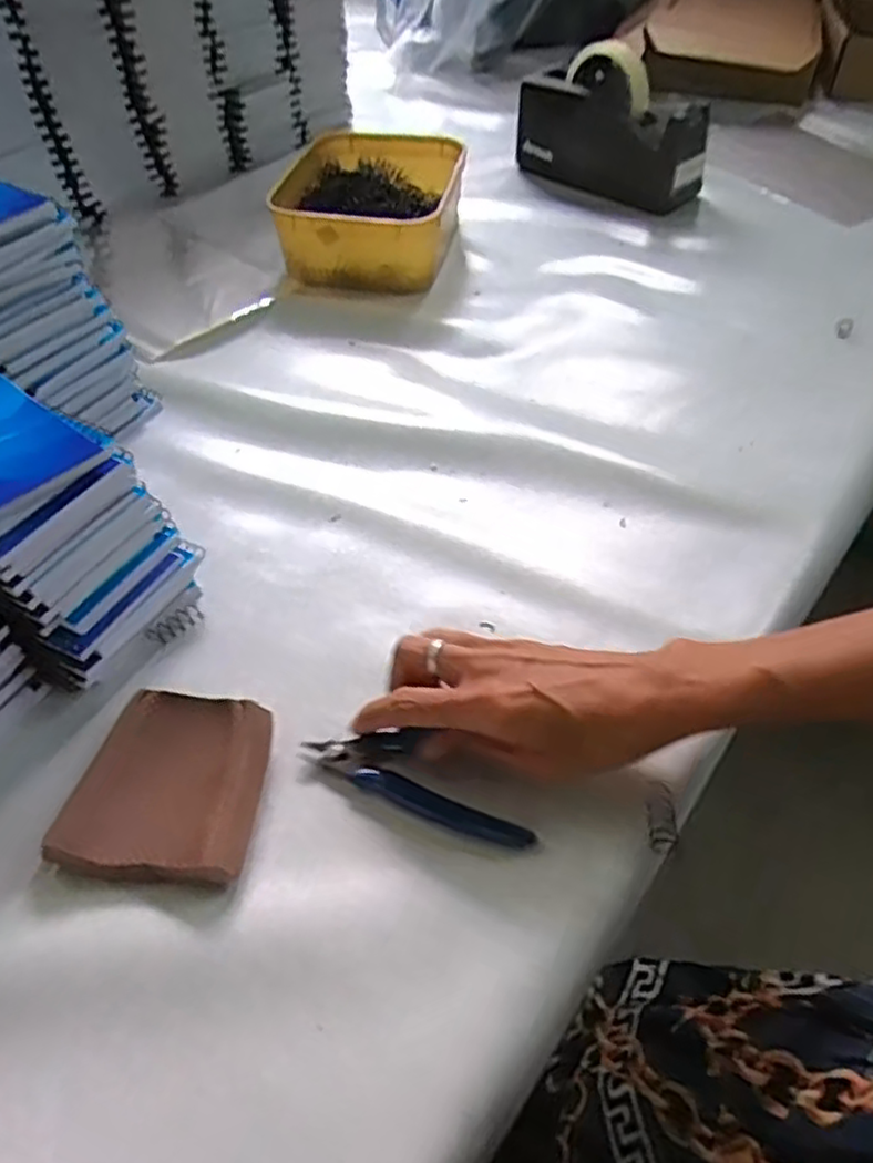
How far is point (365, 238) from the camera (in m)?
0.725
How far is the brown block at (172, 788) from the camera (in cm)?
36.9
